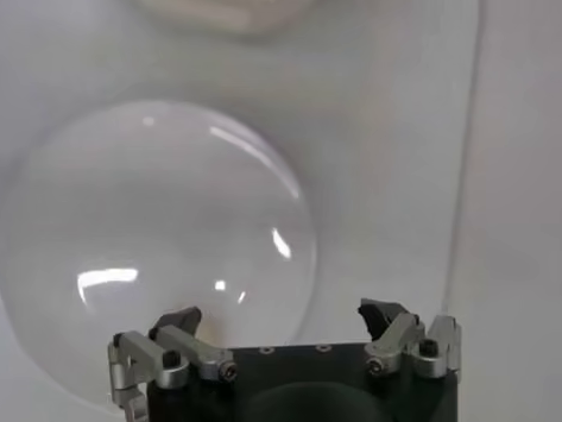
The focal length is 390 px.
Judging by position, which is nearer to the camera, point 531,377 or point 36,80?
point 36,80

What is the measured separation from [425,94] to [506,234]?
0.672ft

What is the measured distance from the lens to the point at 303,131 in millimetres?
444

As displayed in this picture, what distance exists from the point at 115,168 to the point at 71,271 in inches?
4.25

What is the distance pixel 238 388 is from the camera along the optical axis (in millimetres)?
137

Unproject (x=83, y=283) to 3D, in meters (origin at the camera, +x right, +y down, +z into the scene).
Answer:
(-0.190, 0.070, 0.366)

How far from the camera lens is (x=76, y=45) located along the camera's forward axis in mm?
373

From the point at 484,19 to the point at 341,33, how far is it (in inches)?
7.17

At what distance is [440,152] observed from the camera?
495mm

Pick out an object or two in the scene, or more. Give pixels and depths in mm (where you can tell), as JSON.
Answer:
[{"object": "plate", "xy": [157, 246], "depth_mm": 388}, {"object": "cream bun", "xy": [223, 7]}]

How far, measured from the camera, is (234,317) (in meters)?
0.41

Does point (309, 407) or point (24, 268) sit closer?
point (309, 407)

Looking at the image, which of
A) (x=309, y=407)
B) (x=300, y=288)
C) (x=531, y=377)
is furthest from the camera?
(x=531, y=377)

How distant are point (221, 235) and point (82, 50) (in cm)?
22.7

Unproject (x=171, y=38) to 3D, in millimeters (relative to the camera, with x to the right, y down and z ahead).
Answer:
(-112, -176, 399)

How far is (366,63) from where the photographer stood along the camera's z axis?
464 millimetres

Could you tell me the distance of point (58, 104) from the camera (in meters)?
0.37

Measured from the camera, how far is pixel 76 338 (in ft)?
1.19
